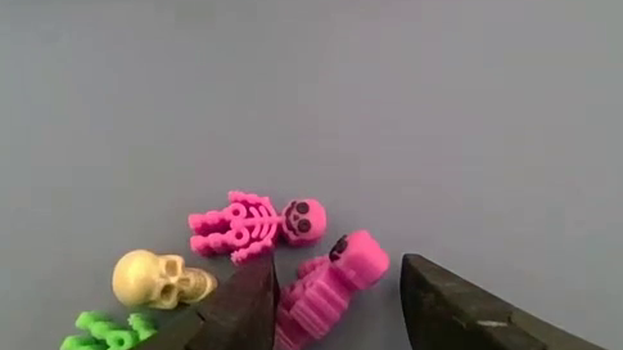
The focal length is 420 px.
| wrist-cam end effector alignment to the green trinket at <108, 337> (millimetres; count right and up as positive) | -54, -6 |
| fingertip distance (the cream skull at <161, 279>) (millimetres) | 43 |
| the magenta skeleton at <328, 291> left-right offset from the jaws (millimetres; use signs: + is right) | -2 |
